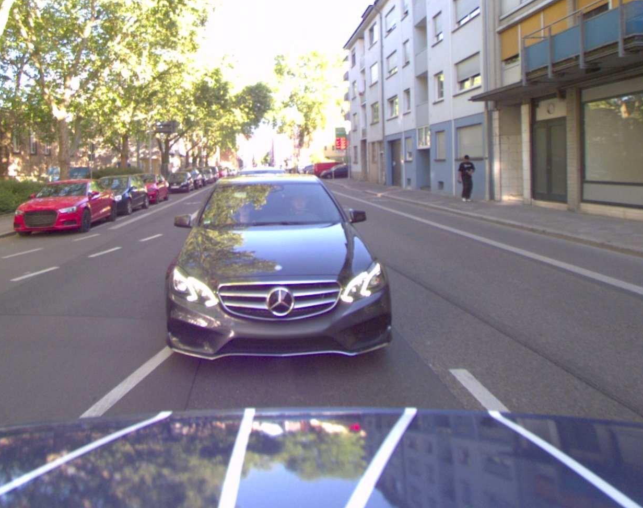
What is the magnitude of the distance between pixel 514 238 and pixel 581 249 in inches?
61.7

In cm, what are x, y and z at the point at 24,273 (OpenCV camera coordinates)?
(-518, 36, 775)

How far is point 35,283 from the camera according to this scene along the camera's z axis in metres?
7.06

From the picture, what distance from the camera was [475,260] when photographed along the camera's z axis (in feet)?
29.6

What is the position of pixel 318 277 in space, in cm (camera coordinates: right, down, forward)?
(-6, 16, 376)

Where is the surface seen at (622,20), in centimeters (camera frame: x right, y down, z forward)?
(582, -462, 966)

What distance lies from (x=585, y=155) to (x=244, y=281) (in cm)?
1281

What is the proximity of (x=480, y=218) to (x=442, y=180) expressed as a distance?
8885 millimetres

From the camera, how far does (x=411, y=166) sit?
27.7 metres

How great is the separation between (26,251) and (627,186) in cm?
1406

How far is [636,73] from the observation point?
11235 millimetres

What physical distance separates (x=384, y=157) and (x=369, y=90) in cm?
705

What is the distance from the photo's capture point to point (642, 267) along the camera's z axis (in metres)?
8.79

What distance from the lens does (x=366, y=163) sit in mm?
40293

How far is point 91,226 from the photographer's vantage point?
40.5 ft

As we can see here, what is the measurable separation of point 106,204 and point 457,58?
15621 millimetres

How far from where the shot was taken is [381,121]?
109 feet

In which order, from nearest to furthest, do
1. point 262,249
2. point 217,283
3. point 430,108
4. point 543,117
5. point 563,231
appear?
1. point 217,283
2. point 262,249
3. point 563,231
4. point 543,117
5. point 430,108

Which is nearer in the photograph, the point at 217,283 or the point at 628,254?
the point at 217,283

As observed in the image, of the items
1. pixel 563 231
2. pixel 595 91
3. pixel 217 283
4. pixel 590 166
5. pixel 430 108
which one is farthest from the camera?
pixel 430 108

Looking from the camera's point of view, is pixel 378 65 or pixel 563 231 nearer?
pixel 563 231

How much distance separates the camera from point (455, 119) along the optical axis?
21.2 meters

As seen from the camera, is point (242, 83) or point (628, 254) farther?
point (242, 83)
